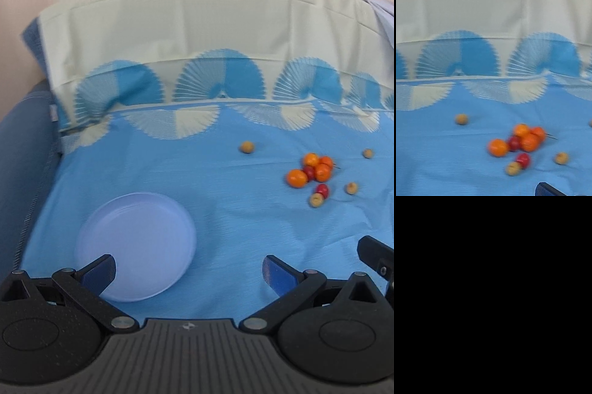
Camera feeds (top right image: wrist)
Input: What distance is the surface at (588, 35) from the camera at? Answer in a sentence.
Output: In this image, the depth of the surface at (588, 35) is roughly 686 mm.
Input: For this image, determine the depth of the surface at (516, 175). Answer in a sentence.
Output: The surface at (516, 175) lies at roughly 384 mm from the camera.
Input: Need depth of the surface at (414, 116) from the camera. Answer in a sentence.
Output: The surface at (414, 116) has a depth from the camera of 537 mm.
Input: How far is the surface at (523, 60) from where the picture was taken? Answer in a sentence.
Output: The surface at (523, 60) lies at roughly 695 mm from the camera.
